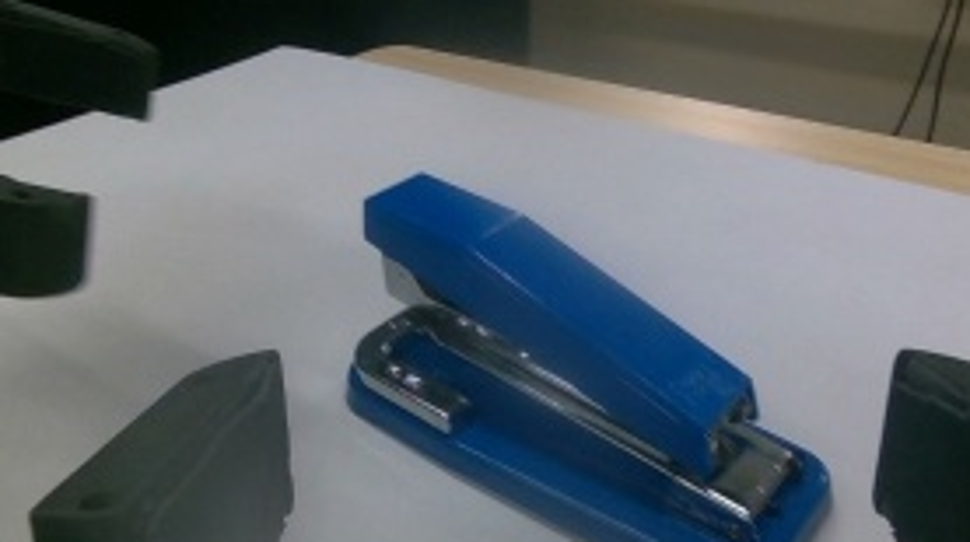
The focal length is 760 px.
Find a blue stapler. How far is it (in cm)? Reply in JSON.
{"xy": [530, 375], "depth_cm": 19.4}
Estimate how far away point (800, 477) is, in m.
0.178
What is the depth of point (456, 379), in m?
0.207
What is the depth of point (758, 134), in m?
0.425
